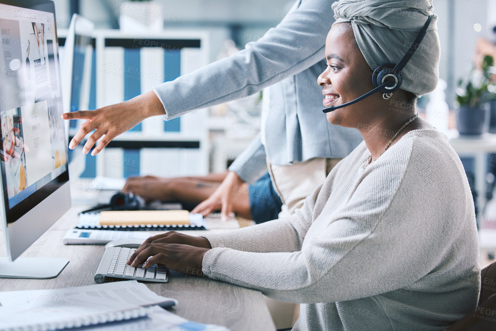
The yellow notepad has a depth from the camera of 1.44m.
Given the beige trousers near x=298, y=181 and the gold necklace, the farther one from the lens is the beige trousers.
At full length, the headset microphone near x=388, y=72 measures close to 0.25m.
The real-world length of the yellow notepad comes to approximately 0.20m.
